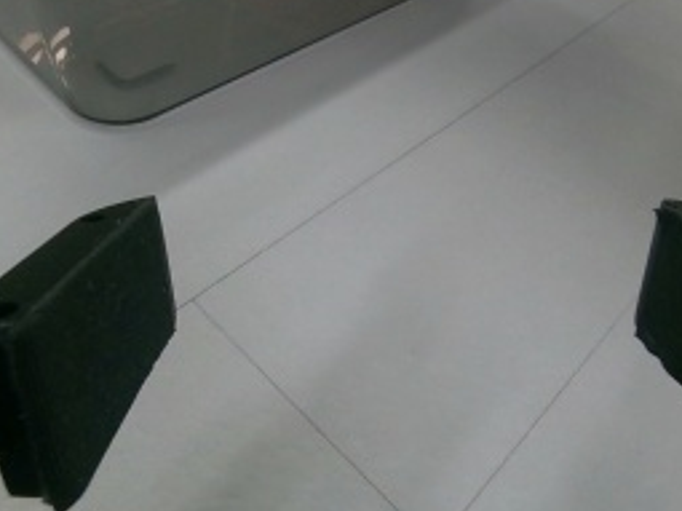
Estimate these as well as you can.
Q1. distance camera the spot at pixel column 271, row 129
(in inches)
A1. It's 8.4 inches away.

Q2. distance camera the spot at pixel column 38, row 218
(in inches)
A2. It's 7.0 inches away.

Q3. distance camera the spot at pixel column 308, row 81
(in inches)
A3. It's 9.1 inches away.

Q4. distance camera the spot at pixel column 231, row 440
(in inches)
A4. It's 5.7 inches away.

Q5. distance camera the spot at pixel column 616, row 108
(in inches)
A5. It's 9.7 inches away.

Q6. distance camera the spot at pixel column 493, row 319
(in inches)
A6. It's 6.9 inches away.

